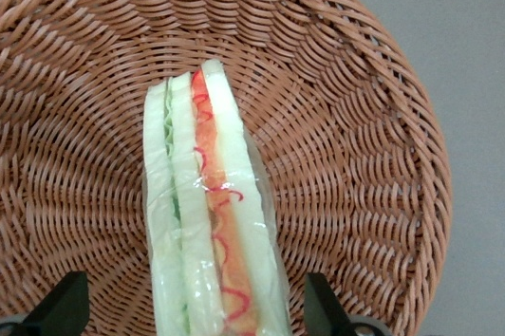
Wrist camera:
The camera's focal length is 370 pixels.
gripper-frame offset to the basket at [34, 118]	109 millimeters to the left, 67 millimeters up and 81 millimeters forward
the sandwich at [213, 223] left-right offset from the jaws	7 millimeters to the right
hand-cam up/down offset from the gripper's centerline to the sandwich at [213, 223]	30 millimeters up
